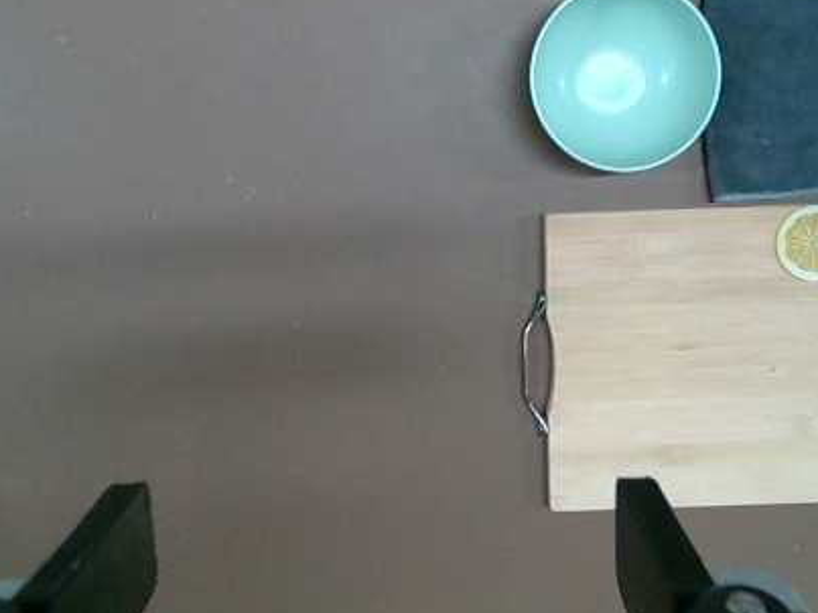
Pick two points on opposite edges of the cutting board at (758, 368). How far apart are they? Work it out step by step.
Physical size ~ 23.3 cm
Endpoints: (756, 207), (761, 501)
Apparent size = sqrt((761 - 756)**2 + (501 - 207)**2) = 294 px
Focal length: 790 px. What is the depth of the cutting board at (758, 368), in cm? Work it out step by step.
Distance from the camera = focal length * physical size / apparent size = 790 * 23.3 / 294 = 62.6 cm
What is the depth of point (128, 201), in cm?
60.1
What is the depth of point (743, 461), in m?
0.61
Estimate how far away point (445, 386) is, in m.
0.62
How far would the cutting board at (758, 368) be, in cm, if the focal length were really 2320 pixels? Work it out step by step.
Distance from the camera = focal length * physical size / apparent size = 2320 * 23.3 / 294 = 183.9 cm
